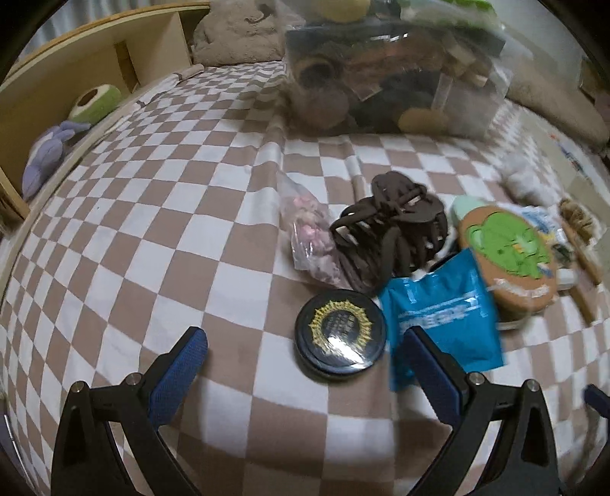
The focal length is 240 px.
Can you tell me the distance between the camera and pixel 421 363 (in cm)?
8.6

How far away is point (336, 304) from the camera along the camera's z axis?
12.1 centimetres

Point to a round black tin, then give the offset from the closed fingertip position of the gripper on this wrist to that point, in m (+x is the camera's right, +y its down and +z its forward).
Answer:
(339, 340), offset (0.019, 0.004, -0.021)

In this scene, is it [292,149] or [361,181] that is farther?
[292,149]

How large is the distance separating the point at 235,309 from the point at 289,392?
0.192ft

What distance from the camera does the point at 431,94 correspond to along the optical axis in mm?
208

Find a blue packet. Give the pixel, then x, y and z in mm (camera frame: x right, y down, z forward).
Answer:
(439, 317), at (68, 27, 100)

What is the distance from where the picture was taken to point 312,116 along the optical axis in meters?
0.25

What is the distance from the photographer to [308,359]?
0.11m

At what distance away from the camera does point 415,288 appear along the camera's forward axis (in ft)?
0.40

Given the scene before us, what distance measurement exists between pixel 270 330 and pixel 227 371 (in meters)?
0.03

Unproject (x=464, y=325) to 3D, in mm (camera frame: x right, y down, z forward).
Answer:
(78, 31, 91)

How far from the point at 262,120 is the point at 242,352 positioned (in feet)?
0.94

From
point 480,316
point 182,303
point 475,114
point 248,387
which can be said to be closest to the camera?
point 480,316

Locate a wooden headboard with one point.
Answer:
(95, 65)

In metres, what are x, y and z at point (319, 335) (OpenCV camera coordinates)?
(0.008, 0.036, 0.112)

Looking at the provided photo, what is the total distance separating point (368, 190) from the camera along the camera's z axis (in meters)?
0.19

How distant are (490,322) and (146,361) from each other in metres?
0.19

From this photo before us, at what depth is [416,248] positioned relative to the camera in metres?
0.13

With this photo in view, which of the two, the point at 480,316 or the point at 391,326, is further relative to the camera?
the point at 391,326

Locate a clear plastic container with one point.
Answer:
(397, 76)
